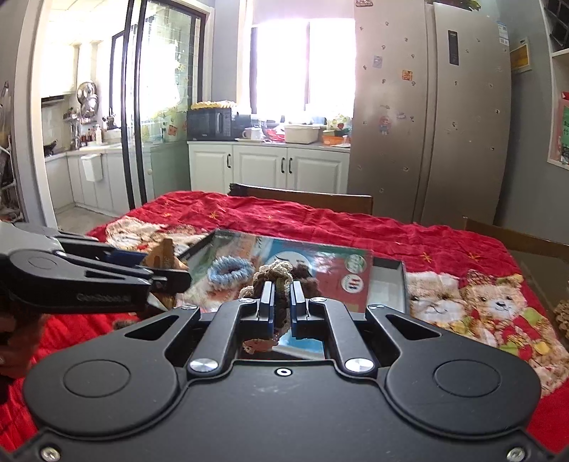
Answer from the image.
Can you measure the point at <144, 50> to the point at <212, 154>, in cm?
105.5cm
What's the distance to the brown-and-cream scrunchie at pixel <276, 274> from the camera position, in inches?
5.8in
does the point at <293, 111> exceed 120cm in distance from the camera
yes
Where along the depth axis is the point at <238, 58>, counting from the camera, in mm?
2024mm
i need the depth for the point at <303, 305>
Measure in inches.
4.1in
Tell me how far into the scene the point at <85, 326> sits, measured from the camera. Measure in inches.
10.1in
